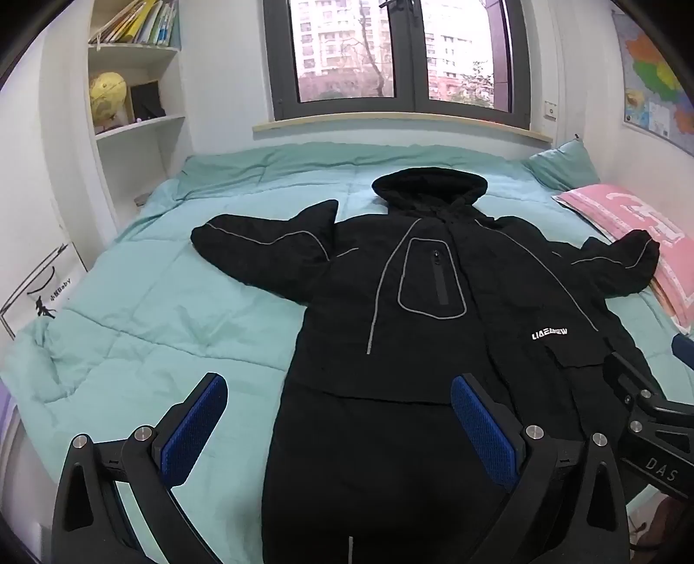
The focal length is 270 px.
the surface at [115, 284] distance from lens - 467 millimetres
the surface at [312, 201] vs the surface at [431, 267] closest - the surface at [431, 267]
Euclidean the surface at [450, 404]–the surface at [189, 498] - 292 millimetres
farther from lens, the surface at [450, 404] or the surface at [553, 253] - the surface at [553, 253]
